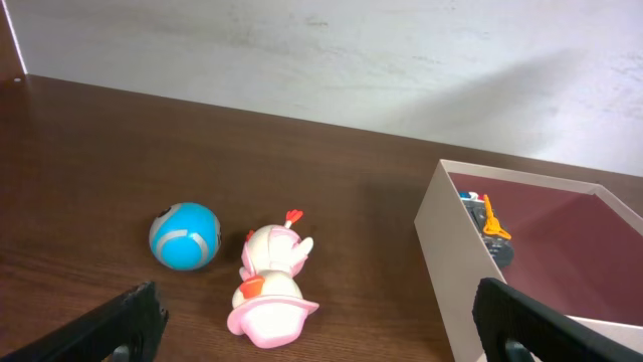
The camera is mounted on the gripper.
Operator check: the pink-and-white toy seen at (271, 311) left or right of TCP? Use a full sentence. -> With respect to the fingers, the pink-and-white toy seen at (271, 311) is located on the left.
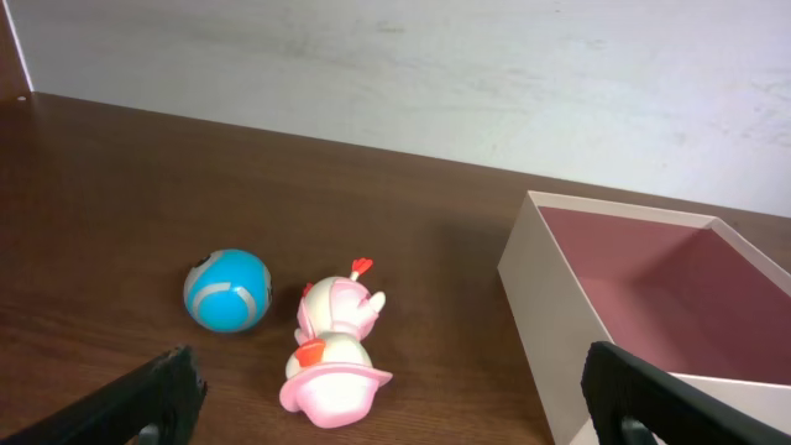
Operator check: the blue ball toy seen at (229, 282) left or right of TCP? Use a full sentence. -> With respect to the fingers, the blue ball toy seen at (229, 282) is located on the left.
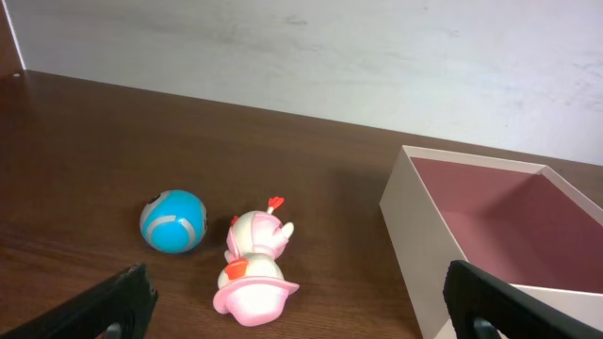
Operator check: the pink-and-white toy seen at (254, 291) left or right of TCP? Use a full sentence. -> With respect to the fingers, the pink-and-white toy seen at (254, 291) is located on the left.
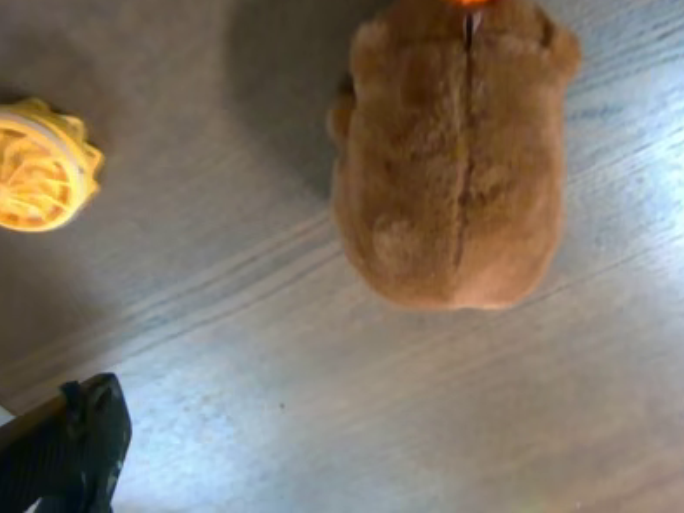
Operator check: the brown plush left or right of TCP? Use a full sentence. -> With respect to the fingers, the brown plush is located on the right.
